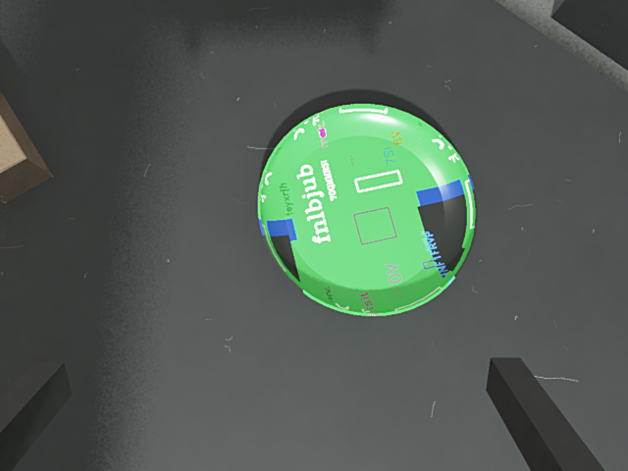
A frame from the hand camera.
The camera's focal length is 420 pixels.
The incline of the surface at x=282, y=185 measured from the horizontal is 27 degrees.
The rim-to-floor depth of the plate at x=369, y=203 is 13 millimeters.
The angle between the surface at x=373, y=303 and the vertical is 55 degrees.
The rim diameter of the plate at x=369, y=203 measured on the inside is 134 millimeters.
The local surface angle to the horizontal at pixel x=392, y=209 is 0 degrees.
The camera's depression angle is 76 degrees.
